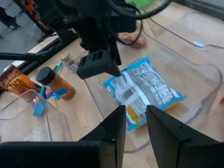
- Let me know the depth of the blue-and-white ramen packet at [144, 89]. Answer in centimeters. Number only.
= 29.5
- does point [161, 148] sit further than 4 cm away from the lens
= Yes.
- Which of point [53, 42] and point [113, 51] is the camera farther from?
= point [53, 42]
- Depth estimate for point [28, 102], please. Answer in centimeters. Number only.
= 52.1
